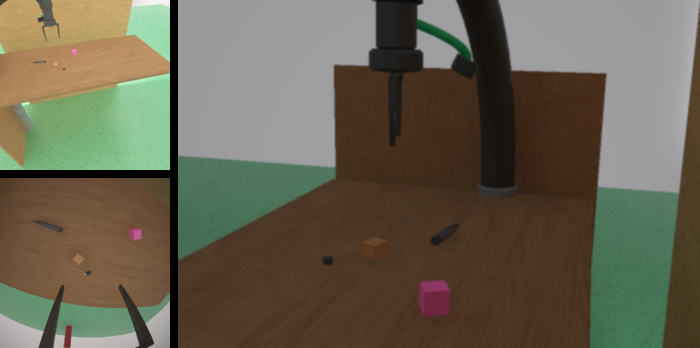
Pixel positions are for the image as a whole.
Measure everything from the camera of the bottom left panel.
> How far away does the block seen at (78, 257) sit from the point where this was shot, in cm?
29 centimeters
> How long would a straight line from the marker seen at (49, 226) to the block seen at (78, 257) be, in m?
0.14 meters
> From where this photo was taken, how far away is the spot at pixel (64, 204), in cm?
23 centimeters
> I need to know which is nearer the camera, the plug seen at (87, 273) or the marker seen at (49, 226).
the marker
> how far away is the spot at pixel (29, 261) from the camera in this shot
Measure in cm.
31 centimeters
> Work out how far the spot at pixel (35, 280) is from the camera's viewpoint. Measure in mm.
356 millimeters
